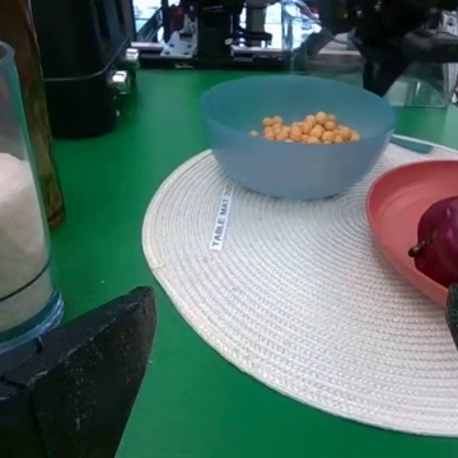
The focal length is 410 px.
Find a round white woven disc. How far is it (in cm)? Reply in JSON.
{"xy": [295, 300], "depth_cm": 26.7}
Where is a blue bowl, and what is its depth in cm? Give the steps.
Position in the image: (295, 171)
Edge pixels: (208, 129), (385, 144)
Size in the image = sqrt((385 - 208)**2 + (144 - 129)**2) = 178 px
Actual size ~ 14.2 cm
Distance = focal length * actual size / size in the image = 410 * 14.2 / 178 = 32.7 cm
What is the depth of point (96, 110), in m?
0.441
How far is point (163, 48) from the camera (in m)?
0.714
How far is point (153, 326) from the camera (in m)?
0.106
